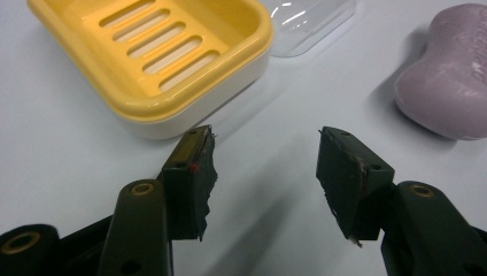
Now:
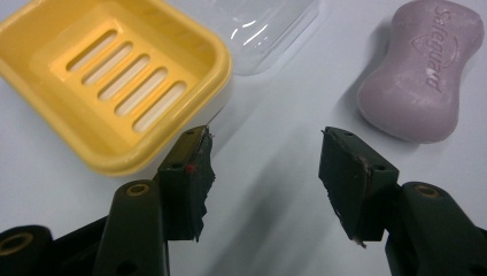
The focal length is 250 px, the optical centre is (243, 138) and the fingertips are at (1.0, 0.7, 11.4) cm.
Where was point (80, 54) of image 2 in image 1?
[115, 14]
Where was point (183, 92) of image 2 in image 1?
[214, 59]
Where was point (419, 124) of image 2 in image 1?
[463, 116]
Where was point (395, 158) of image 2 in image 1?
[428, 154]
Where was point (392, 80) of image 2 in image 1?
[436, 69]
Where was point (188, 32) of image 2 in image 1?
[233, 1]
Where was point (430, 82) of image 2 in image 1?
[476, 75]
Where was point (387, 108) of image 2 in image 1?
[429, 96]
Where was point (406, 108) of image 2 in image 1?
[449, 98]
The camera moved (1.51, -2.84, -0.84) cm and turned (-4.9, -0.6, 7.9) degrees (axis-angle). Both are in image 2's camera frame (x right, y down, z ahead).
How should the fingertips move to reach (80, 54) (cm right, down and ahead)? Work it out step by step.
Match in image 1: (115, 14)
Lens distortion: small
Without the rotation = (115, 14) rotated by (4.9, 0.6, -7.9) degrees = (95, 7)
Parallax in y = 7 - 54 = -47 px
Pixels from centre = 7 - 138 = -131 px
Depth = (focal length * move down - pixels from centre * move ahead) / parallax = (250 * (-2.84) - (-131) * (-0.84)) / (-47) = (-710 - 110.04) / (-47) = -820.04 / (-47) = 17.4 cm
Right of the camera = (x - centre x) * depth / focal length = (80 - 243) * 17.4 / 250 = -11.3 cm
Down from the camera = (y - centre y) * depth / focal length = (54 - 138) * 17.4 / 250 = -5.8 cm
From the fingertips = (right, down, depth) - fingertips = (-11.3, -5.8, 17.4) - (1.0, 0.7, 11.4) = (-12.3, -6.5, 6.0) cm
Would the fingertips close on that exact spot? no
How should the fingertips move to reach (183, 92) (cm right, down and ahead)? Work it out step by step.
Match in image 1: (214, 59)
Lens distortion: small
Without the rotation = (214, 59) rotated by (4.9, 0.6, -7.9) degrees = (203, 40)
Parallax in y = 40 - 92 = -52 px
Pixels from centre = 40 - 138 = -98 px
Depth = (focal length * move down - pixels from centre * move ahead) / parallax = (250 * (-2.84) - (-98) * (-0.84)) / (-52) = (-710 - 82.32) / (-52) = -792.32 / (-52) = 15.2 cm
Right of the camera = (x - centre x) * depth / focal length = (183 - 243) * 15.2 / 250 = -3.6 cm
Down from the camera = (y - centre y) * depth / focal length = (92 - 138) * 15.2 / 250 = -2.8 cm
From the fingertips = (right, down, depth) - fingertips = (-3.6, -2.8, 15.2) - (1.0, 0.7, 11.4) = (-4.6, -3.5, 3.8) cm
Would the fingertips close on that exact spot? no
